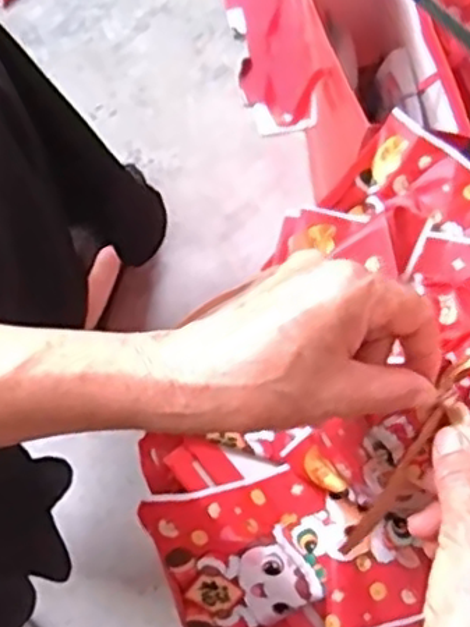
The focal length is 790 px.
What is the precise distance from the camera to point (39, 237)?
379 mm

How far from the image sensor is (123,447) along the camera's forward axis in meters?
0.774

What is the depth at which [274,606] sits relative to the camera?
473 millimetres

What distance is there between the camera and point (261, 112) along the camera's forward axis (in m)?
0.870

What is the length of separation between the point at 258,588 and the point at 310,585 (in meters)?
0.032

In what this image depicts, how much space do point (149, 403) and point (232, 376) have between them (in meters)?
0.034

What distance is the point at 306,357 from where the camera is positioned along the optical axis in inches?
12.48

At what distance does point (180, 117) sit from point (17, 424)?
0.625m

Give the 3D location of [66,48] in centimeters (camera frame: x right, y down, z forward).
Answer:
(-18.4, -28.3, 89.9)

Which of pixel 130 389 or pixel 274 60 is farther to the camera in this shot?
pixel 274 60

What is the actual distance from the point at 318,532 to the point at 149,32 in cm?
62.6

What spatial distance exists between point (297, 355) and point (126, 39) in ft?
2.247

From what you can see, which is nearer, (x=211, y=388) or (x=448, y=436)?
(x=211, y=388)

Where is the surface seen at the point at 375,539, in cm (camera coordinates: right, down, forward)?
(8.9, 14.4, 48.4)

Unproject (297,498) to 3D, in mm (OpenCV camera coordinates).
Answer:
(41, 121, 497)

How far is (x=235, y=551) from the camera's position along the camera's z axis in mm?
461

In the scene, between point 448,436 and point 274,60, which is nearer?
point 448,436

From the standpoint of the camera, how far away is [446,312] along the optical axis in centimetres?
37.2

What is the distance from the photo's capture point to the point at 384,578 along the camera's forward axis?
1.558 ft

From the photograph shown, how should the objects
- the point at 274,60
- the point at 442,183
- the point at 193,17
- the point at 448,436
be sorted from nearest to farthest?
the point at 448,436
the point at 442,183
the point at 274,60
the point at 193,17

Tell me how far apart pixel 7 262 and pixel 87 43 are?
0.609 metres

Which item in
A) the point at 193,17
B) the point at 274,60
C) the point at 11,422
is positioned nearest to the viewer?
the point at 11,422

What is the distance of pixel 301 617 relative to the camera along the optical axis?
489 mm
